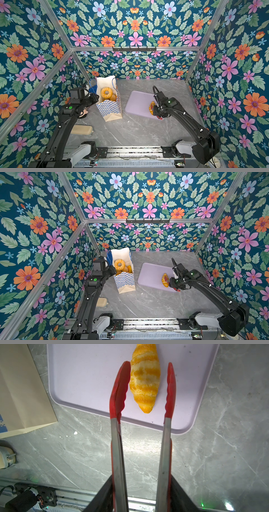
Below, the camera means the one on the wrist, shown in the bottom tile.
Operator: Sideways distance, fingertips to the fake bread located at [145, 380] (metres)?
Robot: right 0.011 m
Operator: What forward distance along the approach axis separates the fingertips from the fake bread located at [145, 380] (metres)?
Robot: roughly 0.127 m
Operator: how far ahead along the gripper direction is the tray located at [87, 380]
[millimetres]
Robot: roughly 203 mm
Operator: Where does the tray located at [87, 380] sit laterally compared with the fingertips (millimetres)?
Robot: left 134 mm
